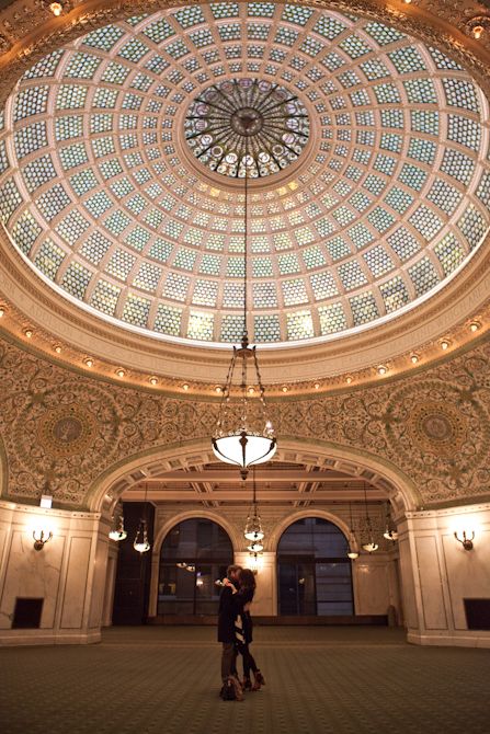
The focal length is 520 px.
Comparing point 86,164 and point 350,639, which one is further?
point 350,639

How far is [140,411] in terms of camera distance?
13.2m

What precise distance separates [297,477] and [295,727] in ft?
43.2

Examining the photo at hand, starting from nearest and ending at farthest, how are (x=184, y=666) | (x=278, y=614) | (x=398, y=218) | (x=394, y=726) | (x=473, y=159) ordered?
1. (x=394, y=726)
2. (x=184, y=666)
3. (x=473, y=159)
4. (x=398, y=218)
5. (x=278, y=614)

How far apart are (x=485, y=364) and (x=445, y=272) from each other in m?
2.36

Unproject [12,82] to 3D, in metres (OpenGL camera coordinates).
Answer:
(-1.96, 2.40, -4.41)

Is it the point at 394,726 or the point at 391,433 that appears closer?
the point at 394,726

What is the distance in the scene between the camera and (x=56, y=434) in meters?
12.2

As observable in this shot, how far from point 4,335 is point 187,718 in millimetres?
8836

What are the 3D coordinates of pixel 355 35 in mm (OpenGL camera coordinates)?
(1978, 5926, -9336)

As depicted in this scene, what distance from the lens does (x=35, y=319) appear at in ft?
37.1

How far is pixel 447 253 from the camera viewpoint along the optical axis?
1192 cm

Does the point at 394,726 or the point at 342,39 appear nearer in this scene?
the point at 394,726

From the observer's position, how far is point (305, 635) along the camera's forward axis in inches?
585

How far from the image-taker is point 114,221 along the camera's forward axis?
42.4 feet

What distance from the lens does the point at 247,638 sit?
5578mm

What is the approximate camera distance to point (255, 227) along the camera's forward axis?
1364cm

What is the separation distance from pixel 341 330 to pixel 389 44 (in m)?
6.70

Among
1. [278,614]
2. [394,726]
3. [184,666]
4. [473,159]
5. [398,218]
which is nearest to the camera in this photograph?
[394,726]

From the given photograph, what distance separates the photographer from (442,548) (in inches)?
458

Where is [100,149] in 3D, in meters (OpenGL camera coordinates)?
(-3.13, 4.71, -11.30)

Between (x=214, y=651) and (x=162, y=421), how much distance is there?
5363mm

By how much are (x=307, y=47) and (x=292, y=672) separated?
416 inches
